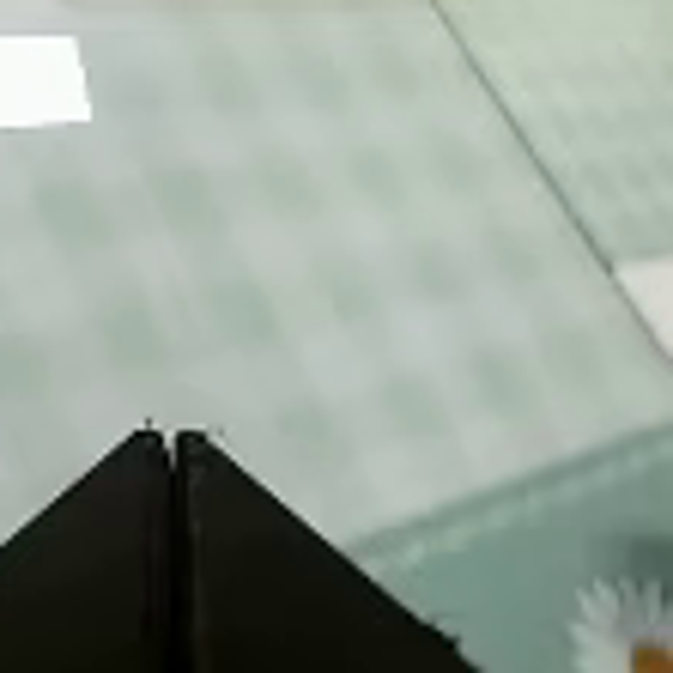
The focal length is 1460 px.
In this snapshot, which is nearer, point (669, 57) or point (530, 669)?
point (530, 669)

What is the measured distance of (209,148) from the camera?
81.7 cm

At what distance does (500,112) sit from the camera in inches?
39.79

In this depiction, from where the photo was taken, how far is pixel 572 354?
91.3cm

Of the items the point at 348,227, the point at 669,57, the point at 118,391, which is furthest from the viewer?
the point at 669,57

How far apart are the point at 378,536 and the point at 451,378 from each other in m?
0.131

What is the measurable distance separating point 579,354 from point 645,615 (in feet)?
0.562

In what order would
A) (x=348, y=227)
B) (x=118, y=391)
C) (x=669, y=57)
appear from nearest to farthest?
(x=118, y=391) < (x=348, y=227) < (x=669, y=57)

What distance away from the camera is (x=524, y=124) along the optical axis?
3.342ft

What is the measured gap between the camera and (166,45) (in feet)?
2.757

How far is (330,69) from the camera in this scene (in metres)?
0.921

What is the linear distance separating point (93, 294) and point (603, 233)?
0.419 metres

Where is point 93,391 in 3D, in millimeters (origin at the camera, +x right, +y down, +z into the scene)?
(-113, 26, 679)

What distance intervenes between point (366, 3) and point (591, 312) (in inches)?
10.05

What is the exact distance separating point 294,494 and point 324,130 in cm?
26.5

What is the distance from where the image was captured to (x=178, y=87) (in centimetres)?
82.7

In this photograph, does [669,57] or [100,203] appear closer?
[100,203]

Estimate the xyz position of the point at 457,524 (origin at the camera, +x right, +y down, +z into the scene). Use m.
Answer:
(0.062, 0.097, 0.772)

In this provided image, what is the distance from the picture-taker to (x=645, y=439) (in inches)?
35.72

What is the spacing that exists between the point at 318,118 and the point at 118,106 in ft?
0.485

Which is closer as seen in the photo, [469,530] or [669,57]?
[469,530]

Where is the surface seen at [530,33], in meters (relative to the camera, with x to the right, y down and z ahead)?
(0.144, -0.225, 1.090)

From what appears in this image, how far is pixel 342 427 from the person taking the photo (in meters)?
0.761
